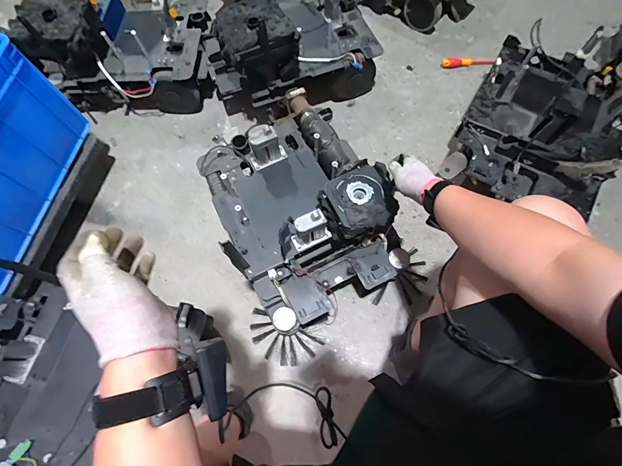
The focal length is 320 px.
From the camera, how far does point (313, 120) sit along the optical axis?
2.899 ft

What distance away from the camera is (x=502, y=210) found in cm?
44.9

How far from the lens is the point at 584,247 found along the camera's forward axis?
357mm

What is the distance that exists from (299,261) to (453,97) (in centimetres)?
87.7

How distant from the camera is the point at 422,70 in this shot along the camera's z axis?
4.035ft

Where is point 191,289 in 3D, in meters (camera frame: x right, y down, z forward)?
(-0.356, 0.170, 0.954)

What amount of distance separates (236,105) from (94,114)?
53.3 centimetres

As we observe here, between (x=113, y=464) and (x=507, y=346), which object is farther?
(x=507, y=346)

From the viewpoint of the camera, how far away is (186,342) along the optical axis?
73.4 centimetres

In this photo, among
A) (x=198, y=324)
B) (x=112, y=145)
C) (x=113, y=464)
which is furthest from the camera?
(x=112, y=145)

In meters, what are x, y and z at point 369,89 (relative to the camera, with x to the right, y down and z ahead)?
(0.218, -0.530, 1.182)

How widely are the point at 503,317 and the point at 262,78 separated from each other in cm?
93.7

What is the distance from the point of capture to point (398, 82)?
122.8 centimetres

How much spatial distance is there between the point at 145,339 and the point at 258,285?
559 millimetres

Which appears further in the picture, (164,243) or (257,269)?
(164,243)

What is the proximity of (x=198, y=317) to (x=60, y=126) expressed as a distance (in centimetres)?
69.1

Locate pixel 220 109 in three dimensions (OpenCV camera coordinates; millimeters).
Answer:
(-342, -470, 1212)

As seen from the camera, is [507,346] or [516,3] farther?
[516,3]

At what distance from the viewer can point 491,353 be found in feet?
1.43

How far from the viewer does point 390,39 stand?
1.25 meters

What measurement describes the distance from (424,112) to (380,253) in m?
0.65

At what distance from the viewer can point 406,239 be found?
39.63 inches

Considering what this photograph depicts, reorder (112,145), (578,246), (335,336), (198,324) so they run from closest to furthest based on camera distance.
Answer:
(578,246) → (198,324) → (335,336) → (112,145)
